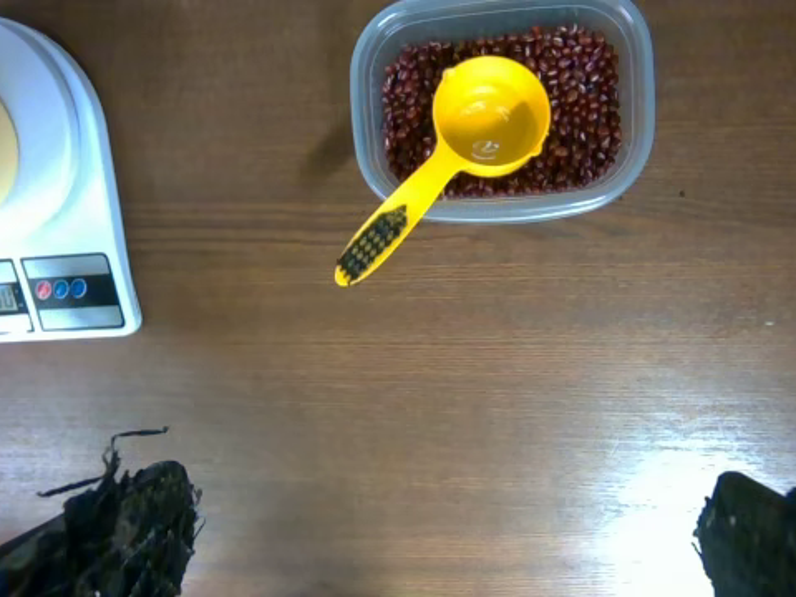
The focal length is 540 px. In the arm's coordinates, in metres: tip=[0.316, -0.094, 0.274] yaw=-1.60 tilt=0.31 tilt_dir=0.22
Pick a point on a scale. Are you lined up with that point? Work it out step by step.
Scale: pixel (30, 281)
Spot straight below the gripper: (489, 296)
Error right in the picture ≈ -0.332 m
Error up in the picture ≈ 0.007 m
Picture right, in the arm's axes = (cos(yaw), sin(yaw)) = (cos(-1.60), sin(-1.60)) = (-0.029, -1.000)
Picture up, in the arm's axes = (-sin(yaw), cos(yaw)) = (1.000, -0.029)
Move = error right × picture right + error up × picture up = -0.332 × (-0.029, -1.000) + 0.007 × (1.000, -0.029) = (0.017, 0.332) m
Goal = tip + move = (0.316, -0.094) + (0.017, 0.332) = (0.333, 0.238) m
Length of the move = √(0.017² + 0.332²) = 0.332 m
Lined up (within 0.02 m)? 0.332 ≥ 0.02, so no
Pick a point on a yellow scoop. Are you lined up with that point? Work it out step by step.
Yellow scoop: pixel (490, 98)
Spot straight below the gripper: (489, 296)
Error right in the picture ≈ -0.001 m
Error up in the picture ≈ 0.120 m
Picture right, in the arm's axes = (cos(yaw), sin(yaw)) = (cos(-1.60), sin(-1.60)) = (-0.029, -1.000)
Picture up, in the arm's axes = (-sin(yaw), cos(yaw)) = (1.000, -0.029)
Move = error right × picture right + error up × picture up = -0.001 × (-0.029, -1.000) + 0.120 × (1.000, -0.029) = (0.120, -0.002) m
Goal = tip + move = (0.316, -0.094) + (0.120, -0.002) = (0.436, -0.096) m
Length of the move = √(0.120² + (-0.002)²) = 0.120 m
Lined up (within 0.02 m)? 0.120 ≥ 0.02, so no
